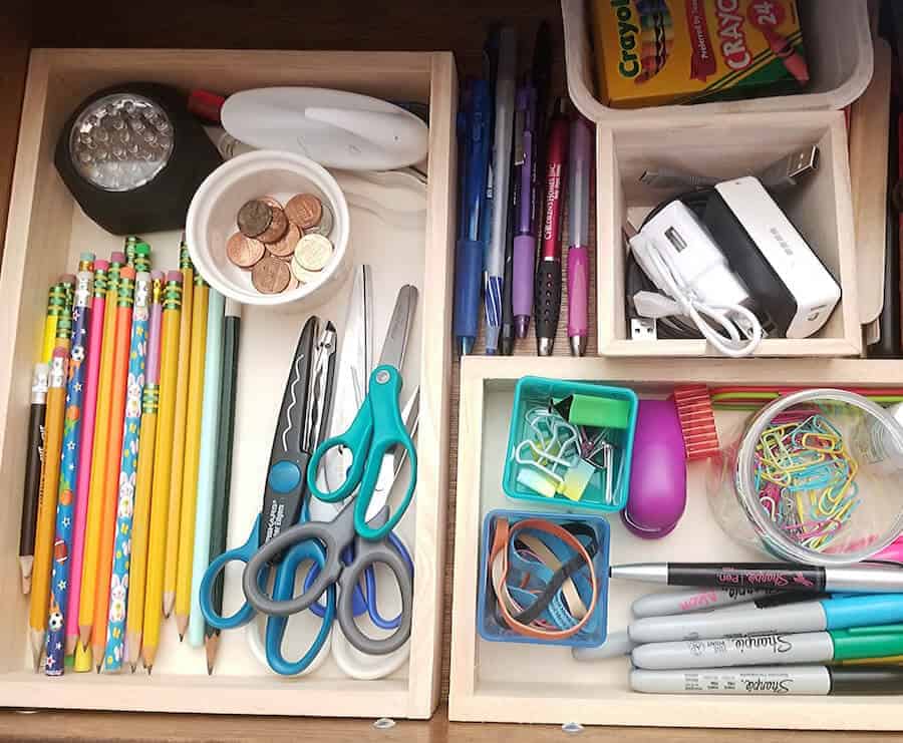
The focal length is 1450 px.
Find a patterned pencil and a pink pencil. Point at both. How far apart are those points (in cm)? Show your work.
Patterned pencil: pixel (67, 472), depth ≈ 64.2 cm
Pink pencil: pixel (86, 453), depth ≈ 64.5 cm
Offset across the image ≈ 1.1 cm
Depth offset = 64.5 − 64.2 = 0.3 cm
Total distance = √(offset across the image² + depth offset²) = √(1.1² + 0.3²) = 1.1 cm
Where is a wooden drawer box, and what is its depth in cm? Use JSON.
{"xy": [726, 161], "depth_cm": 64.5}
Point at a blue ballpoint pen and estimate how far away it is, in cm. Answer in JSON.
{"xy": [499, 182], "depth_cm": 65.9}
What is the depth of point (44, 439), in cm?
64.3
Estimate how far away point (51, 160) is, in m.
0.664
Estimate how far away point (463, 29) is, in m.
0.691
